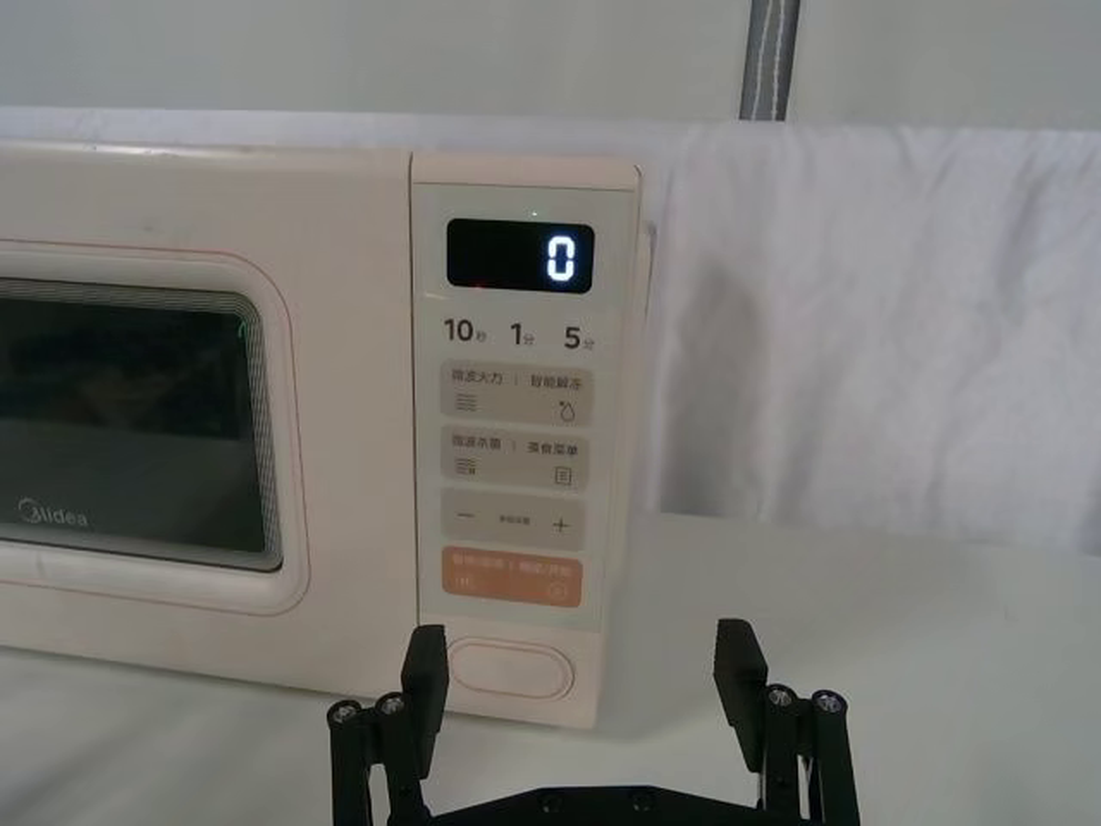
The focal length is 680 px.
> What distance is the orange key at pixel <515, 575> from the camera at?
Roughly 275 mm
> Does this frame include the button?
Yep
